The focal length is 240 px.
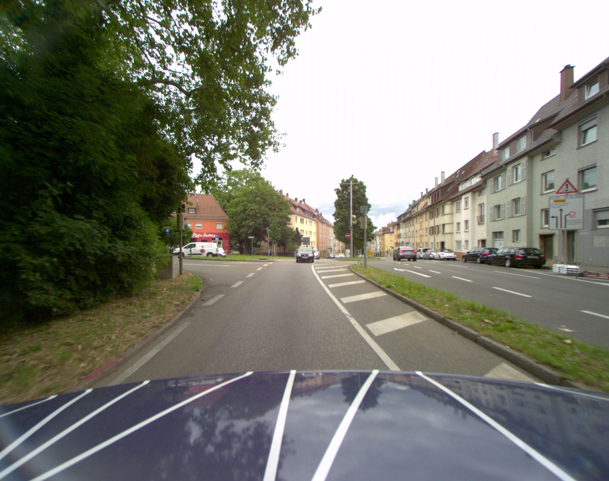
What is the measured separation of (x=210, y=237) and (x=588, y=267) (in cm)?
4372

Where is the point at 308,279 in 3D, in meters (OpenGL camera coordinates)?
(0.13, -2.02, -12.68)

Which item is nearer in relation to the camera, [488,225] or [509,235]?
[509,235]

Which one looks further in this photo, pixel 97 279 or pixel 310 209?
pixel 310 209

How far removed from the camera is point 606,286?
10406 millimetres

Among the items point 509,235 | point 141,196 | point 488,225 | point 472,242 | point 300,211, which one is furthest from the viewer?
point 300,211

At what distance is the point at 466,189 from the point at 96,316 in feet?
137

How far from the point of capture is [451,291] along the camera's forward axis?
9.10 meters

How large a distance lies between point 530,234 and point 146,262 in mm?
27751

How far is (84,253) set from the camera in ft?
13.4

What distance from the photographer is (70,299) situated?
432 centimetres

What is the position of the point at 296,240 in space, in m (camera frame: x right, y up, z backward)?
(-1.67, -0.07, -46.67)

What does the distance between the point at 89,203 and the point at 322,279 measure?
978cm

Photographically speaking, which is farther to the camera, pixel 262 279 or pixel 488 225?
pixel 488 225

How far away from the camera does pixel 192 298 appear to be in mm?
7569

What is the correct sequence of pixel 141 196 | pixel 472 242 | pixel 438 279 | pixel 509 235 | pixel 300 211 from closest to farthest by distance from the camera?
pixel 141 196, pixel 438 279, pixel 509 235, pixel 472 242, pixel 300 211

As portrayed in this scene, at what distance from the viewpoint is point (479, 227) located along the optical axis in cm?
3089

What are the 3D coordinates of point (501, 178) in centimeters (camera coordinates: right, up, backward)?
(2041, 643, -2675)

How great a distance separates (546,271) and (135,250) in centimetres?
2247

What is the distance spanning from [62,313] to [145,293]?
296 cm

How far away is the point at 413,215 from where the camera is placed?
201 ft

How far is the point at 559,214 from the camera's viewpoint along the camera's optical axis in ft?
43.8

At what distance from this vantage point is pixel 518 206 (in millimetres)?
23524
